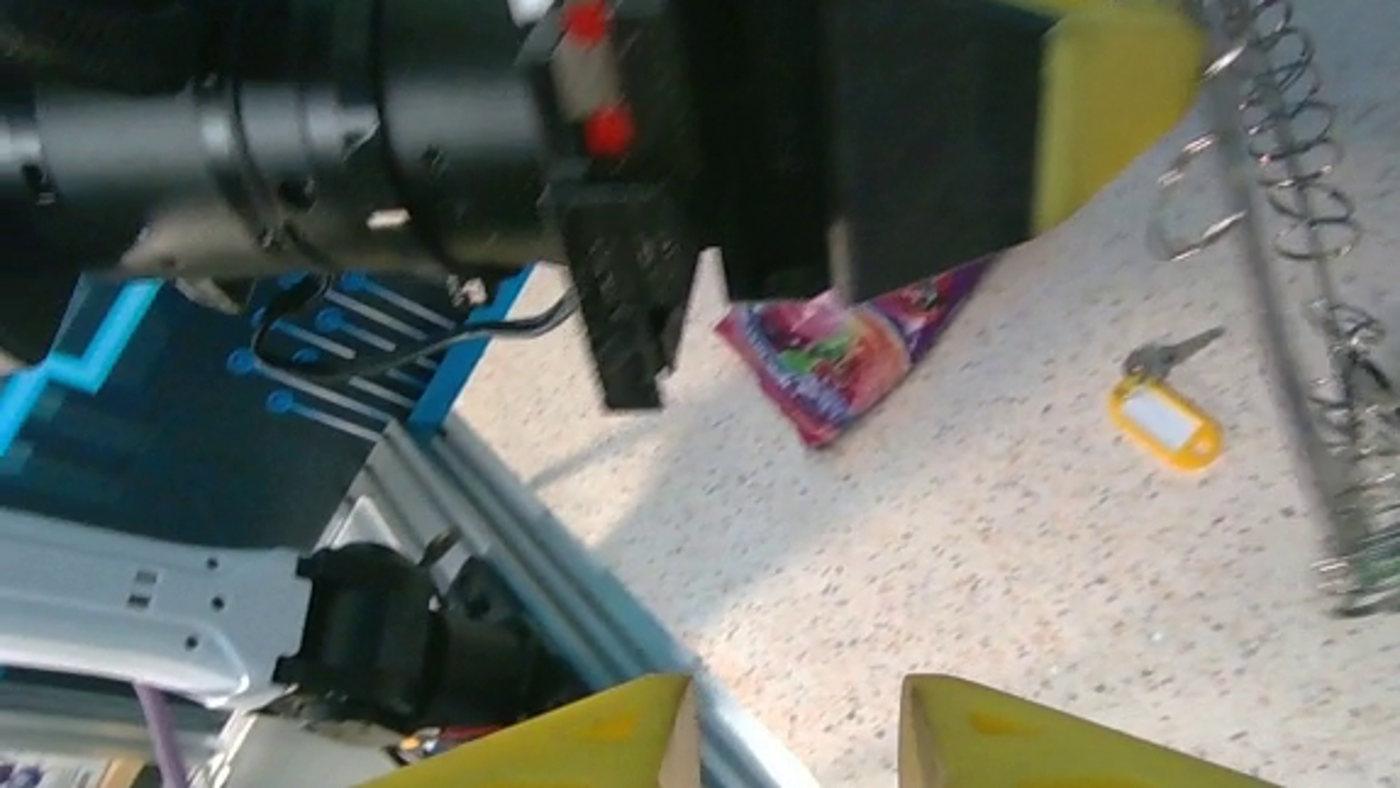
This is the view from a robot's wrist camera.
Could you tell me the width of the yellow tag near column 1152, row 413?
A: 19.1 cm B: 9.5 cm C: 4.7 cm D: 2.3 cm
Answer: D
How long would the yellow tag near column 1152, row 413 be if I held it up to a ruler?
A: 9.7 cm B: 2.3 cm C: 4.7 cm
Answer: C
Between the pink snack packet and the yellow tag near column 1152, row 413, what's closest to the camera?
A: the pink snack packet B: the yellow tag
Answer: B
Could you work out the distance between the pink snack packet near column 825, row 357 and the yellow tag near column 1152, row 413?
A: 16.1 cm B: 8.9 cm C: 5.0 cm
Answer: A
